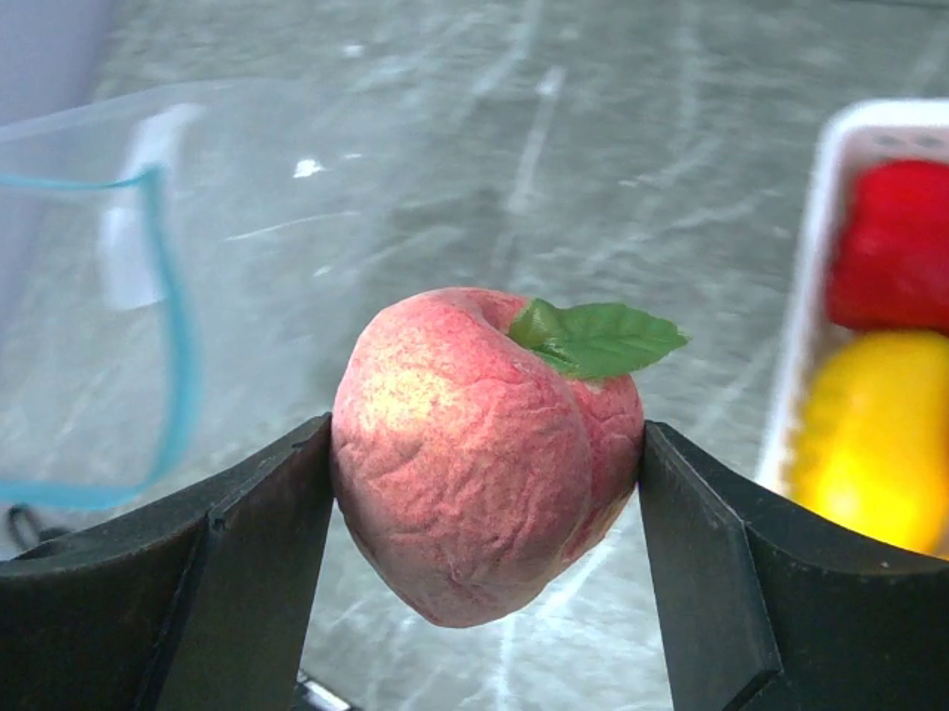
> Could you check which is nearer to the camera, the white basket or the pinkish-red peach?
pinkish-red peach
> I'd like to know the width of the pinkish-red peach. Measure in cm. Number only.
6.0
